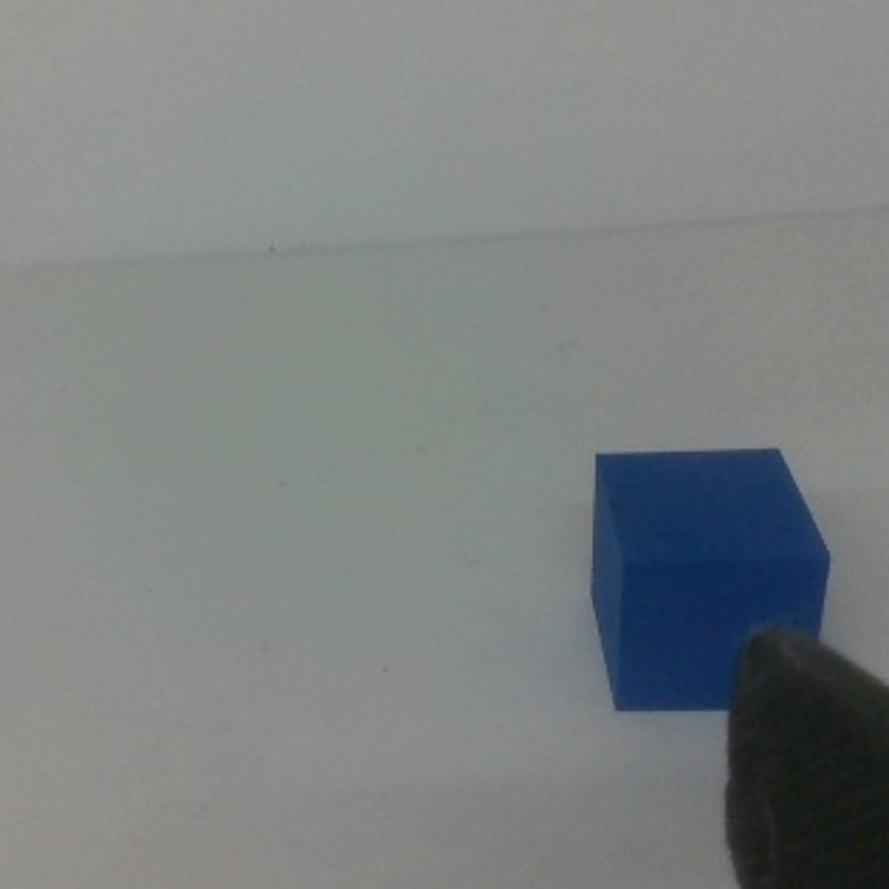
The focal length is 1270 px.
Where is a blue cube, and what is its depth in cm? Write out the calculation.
Position in the image: (709, 546)
Edges: (707, 453), (714, 707)
Span in the image = √((714 − 707)² + (707 − 453)²) = 254 px
Physical span ≈ 6.6 cm
Depth = focal length × physical span / span in the image = 1270 × 6.6 / 254 = 33.0 cm
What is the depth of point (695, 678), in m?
0.329
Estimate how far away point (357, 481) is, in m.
0.449
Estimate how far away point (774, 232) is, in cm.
60.1
